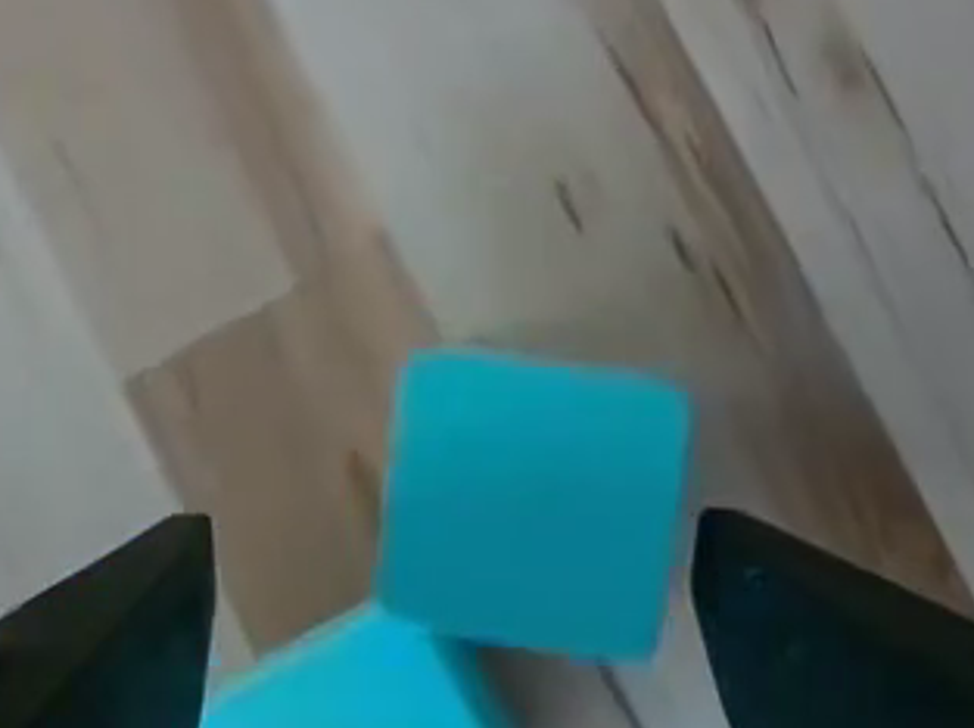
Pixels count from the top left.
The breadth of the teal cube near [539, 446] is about 2.9 cm.
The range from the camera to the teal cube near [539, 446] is 10.0 cm.
